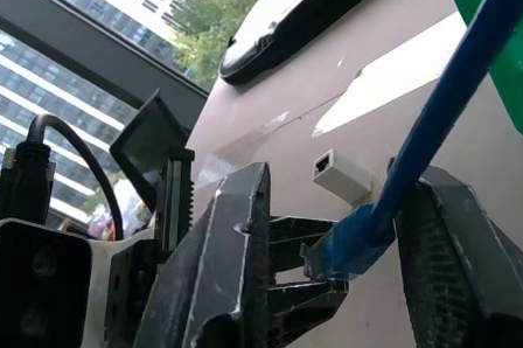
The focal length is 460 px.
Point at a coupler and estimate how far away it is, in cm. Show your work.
Pixel: (342, 176)
Edges: (334, 194), (354, 163)
Apparent size = √((354 - 334)² + (194 - 163)²) = 37 px
True size ≈ 2.3 cm
Distance = focal length · true size / apparent size = 460 · 2.3 / 37 = 28.6 cm
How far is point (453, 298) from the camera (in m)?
0.07
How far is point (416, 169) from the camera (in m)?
0.08
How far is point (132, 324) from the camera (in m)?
0.18
